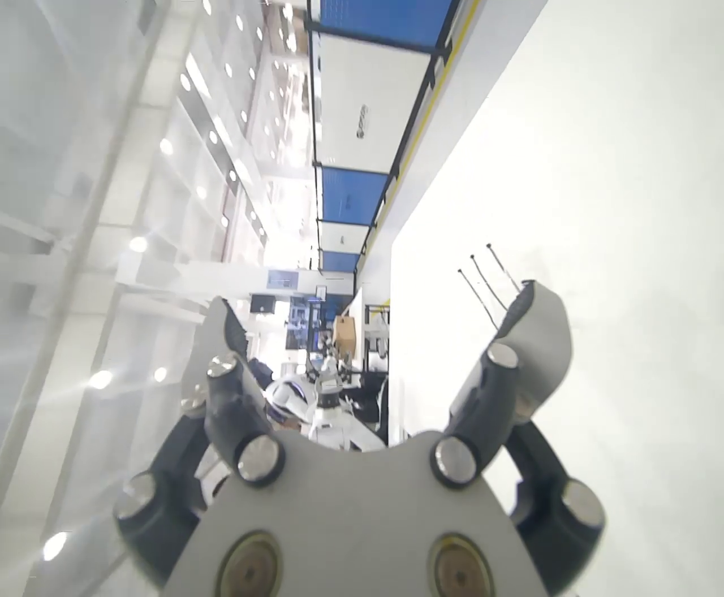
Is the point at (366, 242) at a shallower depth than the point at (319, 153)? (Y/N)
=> N
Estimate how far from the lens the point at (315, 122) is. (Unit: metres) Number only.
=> 2.58
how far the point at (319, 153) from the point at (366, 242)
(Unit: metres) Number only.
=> 1.97
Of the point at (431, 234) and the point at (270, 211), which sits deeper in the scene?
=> point at (270, 211)
